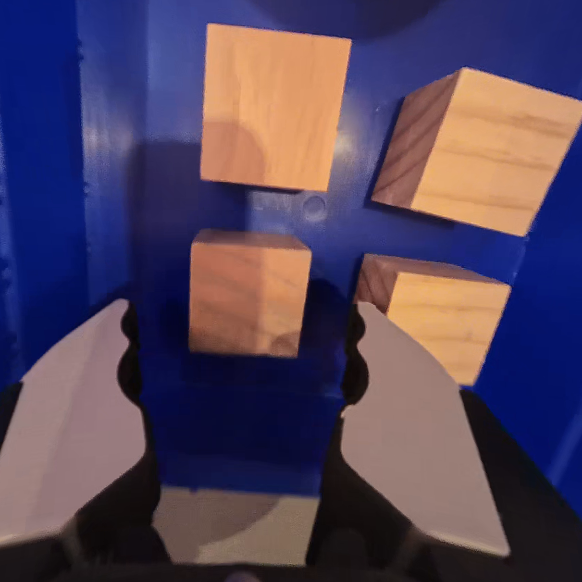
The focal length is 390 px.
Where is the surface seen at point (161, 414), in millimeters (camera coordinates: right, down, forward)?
(-57, 54, 155)

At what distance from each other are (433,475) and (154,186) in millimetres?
136

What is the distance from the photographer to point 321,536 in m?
0.20

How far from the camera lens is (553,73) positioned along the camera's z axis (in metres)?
0.16

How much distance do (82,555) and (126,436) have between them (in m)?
0.02

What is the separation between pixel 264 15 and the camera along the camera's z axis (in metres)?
0.14

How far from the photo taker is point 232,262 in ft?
0.41

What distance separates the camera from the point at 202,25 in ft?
0.47

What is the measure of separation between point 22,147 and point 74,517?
0.10 metres

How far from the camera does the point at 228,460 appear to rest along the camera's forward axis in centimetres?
13.8

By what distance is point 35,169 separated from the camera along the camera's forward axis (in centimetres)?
11.5

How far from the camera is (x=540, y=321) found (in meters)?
0.17

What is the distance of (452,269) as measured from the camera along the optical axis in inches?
6.36

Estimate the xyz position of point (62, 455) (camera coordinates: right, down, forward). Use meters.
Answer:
(-0.043, 0.031, 0.064)

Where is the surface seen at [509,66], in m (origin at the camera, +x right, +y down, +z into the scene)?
(0.076, -0.079, 0.161)
